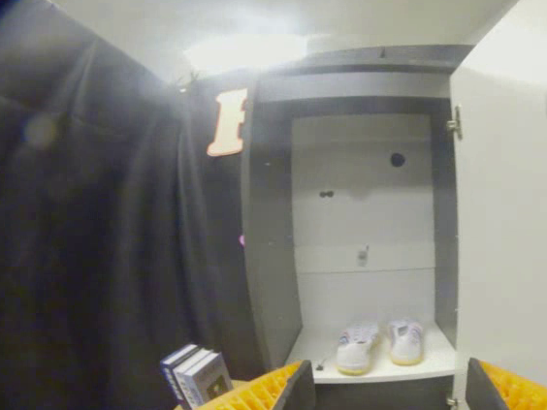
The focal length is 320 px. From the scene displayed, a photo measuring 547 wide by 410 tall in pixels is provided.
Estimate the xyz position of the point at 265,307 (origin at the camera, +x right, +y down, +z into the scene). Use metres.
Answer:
(-0.023, 0.194, 0.516)

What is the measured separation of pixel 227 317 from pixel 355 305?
48.2cm

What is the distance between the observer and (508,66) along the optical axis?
0.252 meters

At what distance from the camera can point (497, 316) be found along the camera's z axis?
11.38 inches

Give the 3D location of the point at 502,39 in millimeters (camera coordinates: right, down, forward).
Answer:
(233, -240, 254)

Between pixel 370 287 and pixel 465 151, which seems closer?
pixel 465 151

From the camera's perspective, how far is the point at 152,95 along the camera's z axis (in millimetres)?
1054

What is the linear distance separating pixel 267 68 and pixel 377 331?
2.020ft

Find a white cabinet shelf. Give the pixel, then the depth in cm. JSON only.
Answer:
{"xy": [432, 363], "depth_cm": 45.4}

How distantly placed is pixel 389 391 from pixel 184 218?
880 mm

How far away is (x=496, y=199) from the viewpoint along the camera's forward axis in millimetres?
303

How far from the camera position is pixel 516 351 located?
0.232 metres

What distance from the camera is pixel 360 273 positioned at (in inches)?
28.82

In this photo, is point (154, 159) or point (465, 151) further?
point (154, 159)

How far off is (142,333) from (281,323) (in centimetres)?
55.7

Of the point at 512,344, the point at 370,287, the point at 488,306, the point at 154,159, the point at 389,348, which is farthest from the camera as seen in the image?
the point at 154,159

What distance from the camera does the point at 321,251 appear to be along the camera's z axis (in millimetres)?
762

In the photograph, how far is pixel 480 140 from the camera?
34.1 cm
